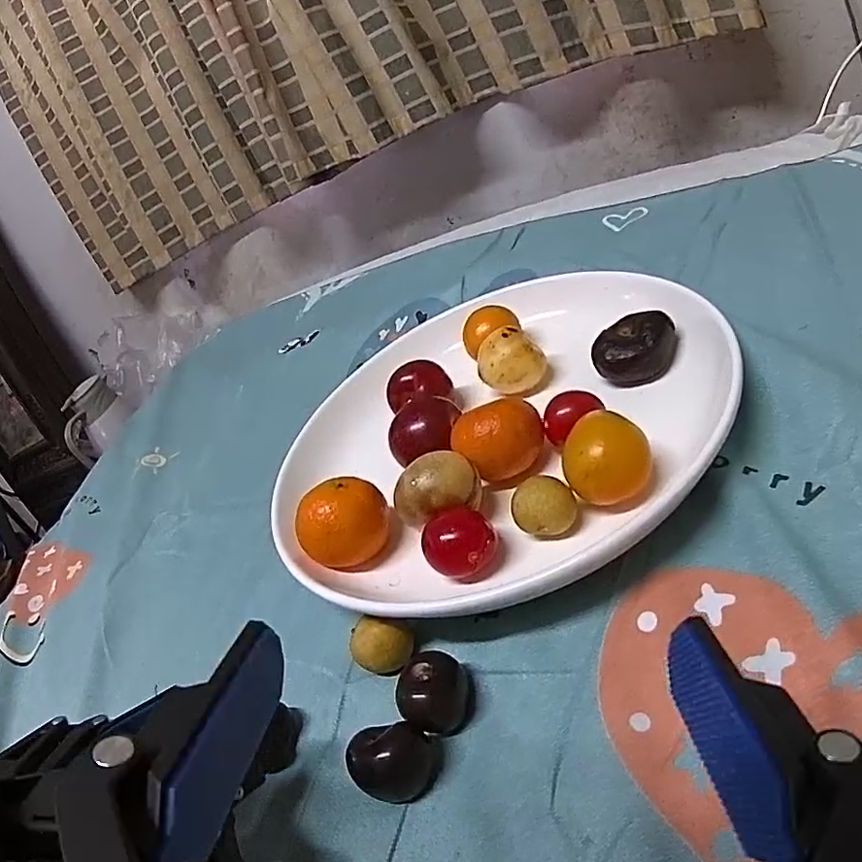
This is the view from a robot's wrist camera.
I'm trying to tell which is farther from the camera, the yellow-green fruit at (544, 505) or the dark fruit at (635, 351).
The dark fruit is further away.
